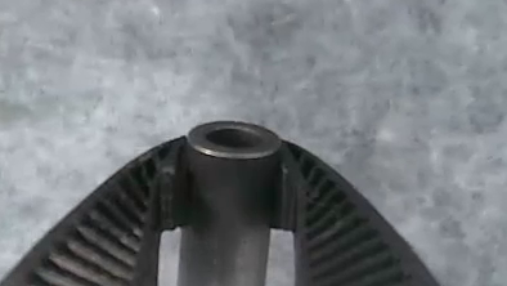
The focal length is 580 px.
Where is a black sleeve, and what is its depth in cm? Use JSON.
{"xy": [228, 224], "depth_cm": 11.5}
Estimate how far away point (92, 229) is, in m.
0.099
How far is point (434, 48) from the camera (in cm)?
14.9
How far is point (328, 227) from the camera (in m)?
0.102
